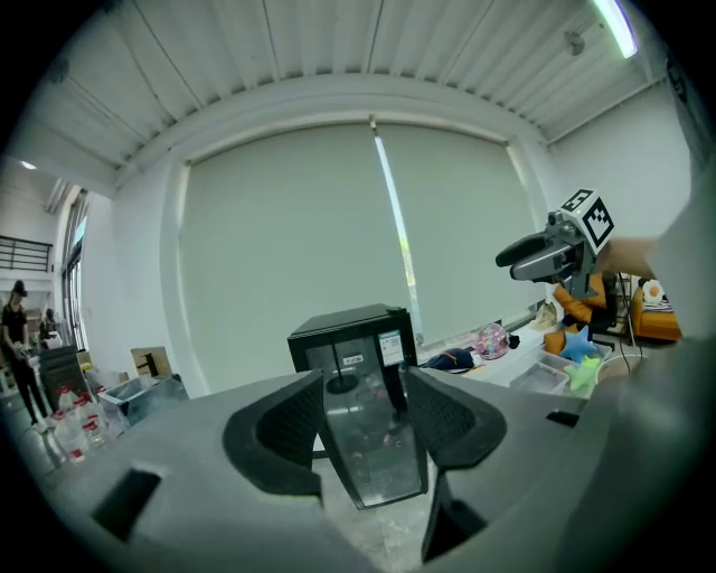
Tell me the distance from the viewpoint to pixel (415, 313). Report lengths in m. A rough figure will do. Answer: 1.20 meters
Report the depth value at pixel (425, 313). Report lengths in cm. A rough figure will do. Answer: 120 centimeters
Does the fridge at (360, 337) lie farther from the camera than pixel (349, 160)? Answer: no
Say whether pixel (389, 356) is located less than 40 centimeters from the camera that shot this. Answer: no
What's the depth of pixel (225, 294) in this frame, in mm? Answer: 1013 millimeters
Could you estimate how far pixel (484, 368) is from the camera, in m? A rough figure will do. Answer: 1.03 meters
